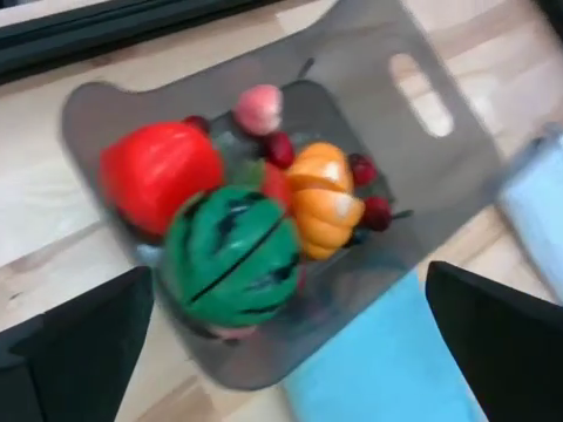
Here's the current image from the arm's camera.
> Depth comparison between pixel (x=197, y=229) and pixel (x=397, y=390): which is farther?
Pixel (x=397, y=390)
> Find out if pixel (x=316, y=390) is farther than 100 mm from the camera
True or false?
True
> How far is pixel (x=496, y=33) from me, looking through this camera (mm)?
384 mm
> Which is farther out, pixel (x=366, y=88) or pixel (x=18, y=266)?
Pixel (x=366, y=88)
> How far into the scene is pixel (x=354, y=79), counting from the camera (mm)?
269 mm
> Based on this photo, what's the distance between pixel (x=316, y=390) and pixel (x=397, y=390) (mm)?
59 mm
> Pixel (x=496, y=33) to pixel (x=354, y=79), how far (mm)?
212 mm
